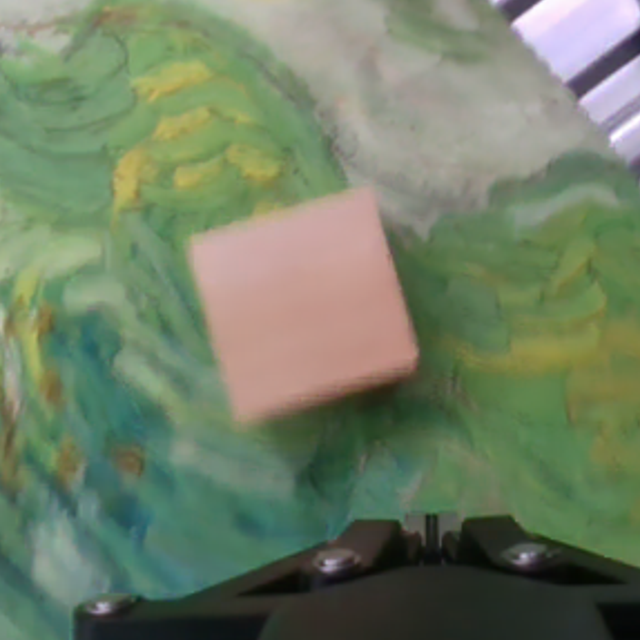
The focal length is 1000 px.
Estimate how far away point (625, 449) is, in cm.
38.4
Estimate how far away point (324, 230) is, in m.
0.316
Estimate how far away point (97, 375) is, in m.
0.365
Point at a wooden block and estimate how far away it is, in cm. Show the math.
Position in the image: (297, 282)
Endpoints: (211, 332), (397, 279)
Size in pixels = sqrt((397 - 211)^2 + (332 - 279)^2) = 193 px
True size ≈ 6.0 cm
Distance from the camera = focal length * true size / size in pixels = 1000 * 6.0 / 193 = 31.1 cm
